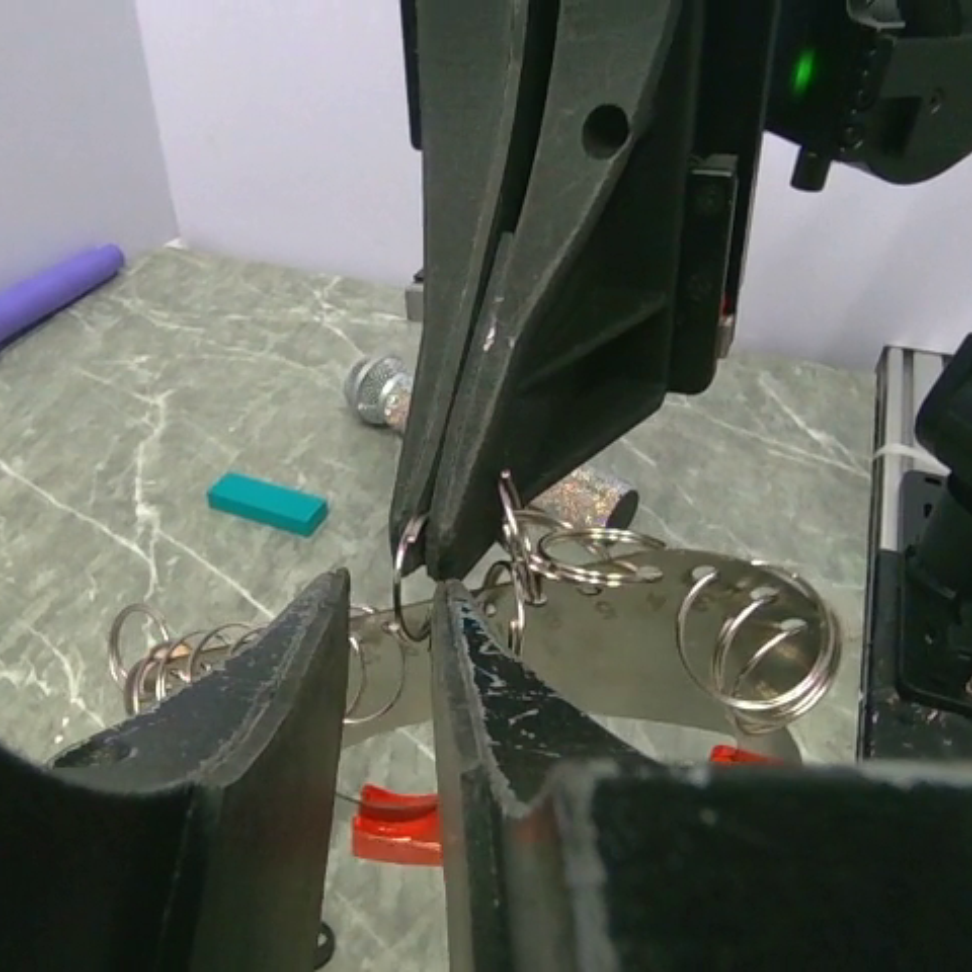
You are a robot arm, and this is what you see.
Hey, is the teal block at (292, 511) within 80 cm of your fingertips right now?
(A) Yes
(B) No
(A)
